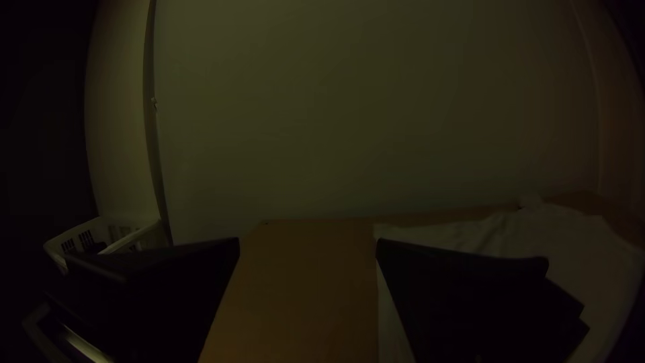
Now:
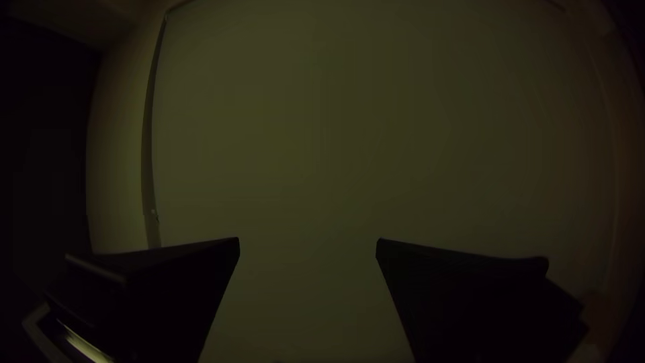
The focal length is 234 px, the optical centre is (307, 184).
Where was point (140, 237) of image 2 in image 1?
[137, 123]
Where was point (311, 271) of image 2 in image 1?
[295, 106]
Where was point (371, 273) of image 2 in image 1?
[350, 104]
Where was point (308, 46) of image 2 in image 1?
out of view
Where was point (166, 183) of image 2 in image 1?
[167, 63]
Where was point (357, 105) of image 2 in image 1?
out of view
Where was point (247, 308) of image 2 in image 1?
[236, 158]
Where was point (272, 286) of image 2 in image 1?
[259, 127]
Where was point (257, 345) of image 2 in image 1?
[245, 202]
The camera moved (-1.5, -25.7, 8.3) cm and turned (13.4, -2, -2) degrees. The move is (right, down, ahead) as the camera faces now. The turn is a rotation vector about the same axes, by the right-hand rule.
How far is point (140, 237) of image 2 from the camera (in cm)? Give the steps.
In image 1: (137, 123)
Lens distortion: too large to triangulate
Depth by eye ≈ 60.8 cm
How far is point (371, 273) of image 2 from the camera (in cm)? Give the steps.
In image 1: (350, 104)
Lens distortion: too large to triangulate
Depth by eye ≈ 47.2 cm
